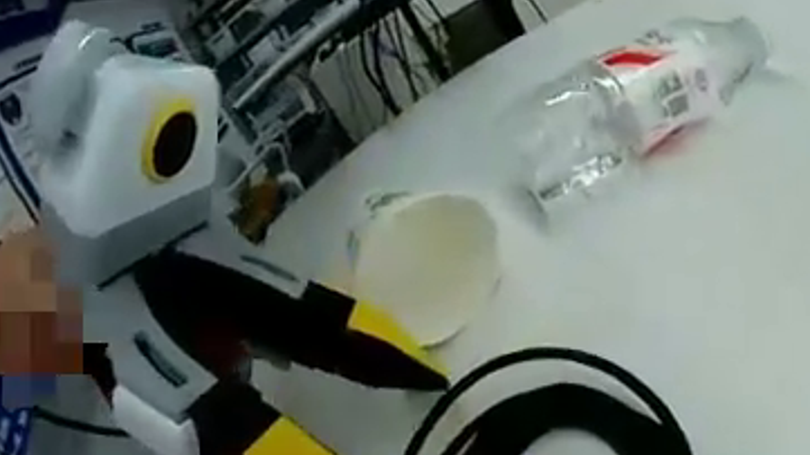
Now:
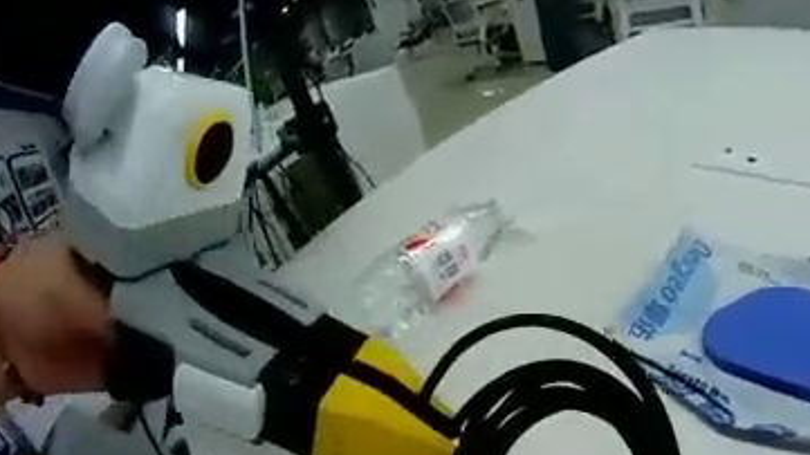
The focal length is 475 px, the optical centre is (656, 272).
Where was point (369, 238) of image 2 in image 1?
[531, 75]
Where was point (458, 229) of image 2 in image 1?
[694, 46]
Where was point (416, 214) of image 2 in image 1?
[606, 45]
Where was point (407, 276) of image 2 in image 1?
[604, 106]
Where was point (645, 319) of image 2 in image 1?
out of view
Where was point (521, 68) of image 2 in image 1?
out of view
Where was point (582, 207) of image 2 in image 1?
out of view
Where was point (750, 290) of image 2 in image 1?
out of view
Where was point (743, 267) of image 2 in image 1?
out of view
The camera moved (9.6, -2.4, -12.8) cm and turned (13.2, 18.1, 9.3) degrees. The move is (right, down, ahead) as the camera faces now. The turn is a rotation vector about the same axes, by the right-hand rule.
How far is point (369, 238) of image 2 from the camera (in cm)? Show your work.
Match in image 1: (531, 75)
Lens distortion: too large to triangulate
Depth ≈ 50.3 cm
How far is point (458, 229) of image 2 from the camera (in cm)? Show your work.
Match in image 1: (694, 46)
Lens distortion: too large to triangulate
Depth ≈ 37.1 cm
